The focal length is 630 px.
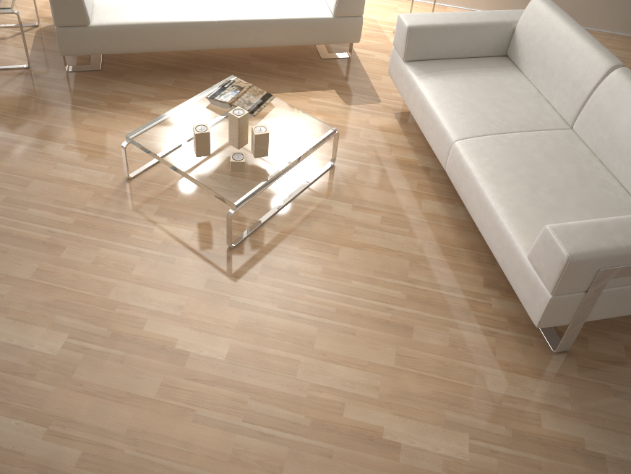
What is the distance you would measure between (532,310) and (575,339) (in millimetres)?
353

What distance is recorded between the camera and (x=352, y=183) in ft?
10.4

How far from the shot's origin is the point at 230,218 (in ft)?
8.77

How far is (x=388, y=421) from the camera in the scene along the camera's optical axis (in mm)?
2346

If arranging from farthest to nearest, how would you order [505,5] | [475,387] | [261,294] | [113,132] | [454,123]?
[505,5]
[113,132]
[454,123]
[261,294]
[475,387]

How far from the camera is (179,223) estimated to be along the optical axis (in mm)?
2899

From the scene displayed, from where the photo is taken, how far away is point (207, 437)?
88.6 inches

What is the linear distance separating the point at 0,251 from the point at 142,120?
41.3 inches

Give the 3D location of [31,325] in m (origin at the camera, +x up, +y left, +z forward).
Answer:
(-0.33, 1.08, 2.48)

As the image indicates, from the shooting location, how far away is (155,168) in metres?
3.14

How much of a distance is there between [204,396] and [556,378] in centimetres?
131

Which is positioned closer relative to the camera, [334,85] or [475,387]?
[475,387]

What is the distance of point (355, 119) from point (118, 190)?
1.37 metres

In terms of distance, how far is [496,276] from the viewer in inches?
112

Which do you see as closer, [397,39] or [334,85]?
[397,39]

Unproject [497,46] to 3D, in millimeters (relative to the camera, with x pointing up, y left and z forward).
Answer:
(1042, -1007, 3389)

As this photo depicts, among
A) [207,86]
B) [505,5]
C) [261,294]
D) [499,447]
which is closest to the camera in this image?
[499,447]

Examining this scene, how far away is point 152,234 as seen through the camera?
2.84m

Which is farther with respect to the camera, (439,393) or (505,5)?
(505,5)

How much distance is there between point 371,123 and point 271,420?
1828mm

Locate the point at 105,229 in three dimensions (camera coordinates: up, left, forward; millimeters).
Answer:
(37, 937, 2837)

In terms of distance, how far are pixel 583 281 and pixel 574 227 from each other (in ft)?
0.61

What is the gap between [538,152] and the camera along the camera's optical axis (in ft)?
9.27
